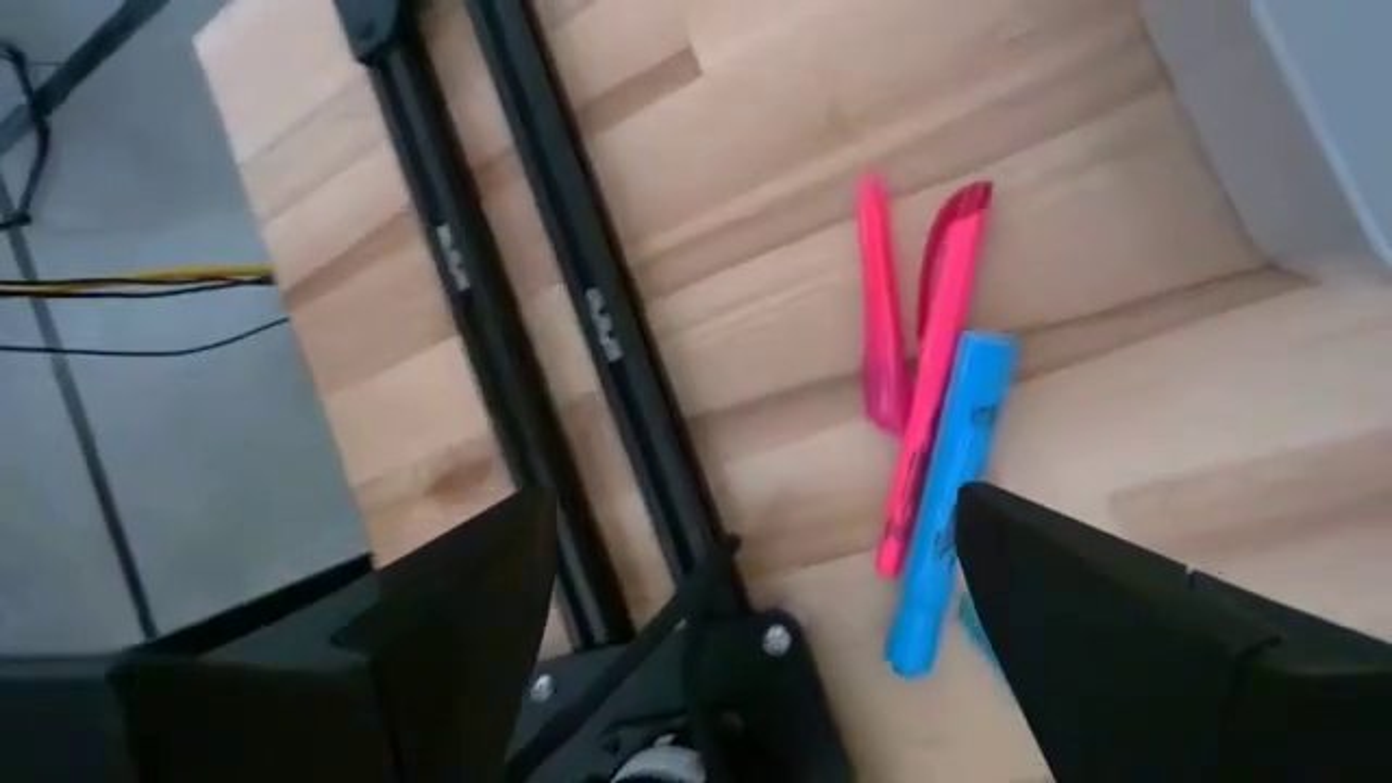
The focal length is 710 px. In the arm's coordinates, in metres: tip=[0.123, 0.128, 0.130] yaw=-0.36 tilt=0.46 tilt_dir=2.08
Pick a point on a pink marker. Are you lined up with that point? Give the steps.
Pink marker: pixel (960, 227)
Going straight down, the gripper lands at: (881, 429)
Error right in the picture ≈ 0.026 m
Error up in the picture ≈ 0.068 m
Picture right, in the arm's axes = (cos(yaw), sin(yaw)) = (cos(-0.36), sin(-0.36)) = (0.936, -0.352)
Picture up, in the arm's axes = (-sin(yaw), cos(yaw)) = (0.352, 0.936)
Move = error right · picture right + error up · picture up = 0.026 · (0.936, -0.352) + 0.068 · (0.352, 0.936) = (0.048, 0.054) m
New position = tip + move = (0.123, 0.128) + (0.048, 0.054) = (0.171, 0.182) m
Length of the move = √(0.048² + 0.054²) = 0.072 m
Lined up (within 0.02 m)? 0.072 ≥ 0.02, so no
